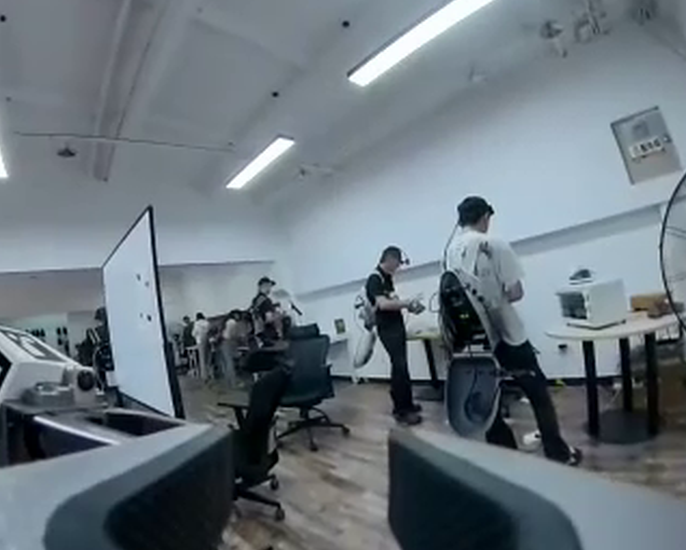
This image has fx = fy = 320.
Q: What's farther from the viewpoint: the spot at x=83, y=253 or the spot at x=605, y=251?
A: The spot at x=83, y=253
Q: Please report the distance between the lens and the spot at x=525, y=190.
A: 300 centimeters
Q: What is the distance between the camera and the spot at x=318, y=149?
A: 425 centimeters
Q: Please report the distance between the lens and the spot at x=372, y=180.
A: 424 centimeters
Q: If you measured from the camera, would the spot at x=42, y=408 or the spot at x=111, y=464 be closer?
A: The spot at x=111, y=464
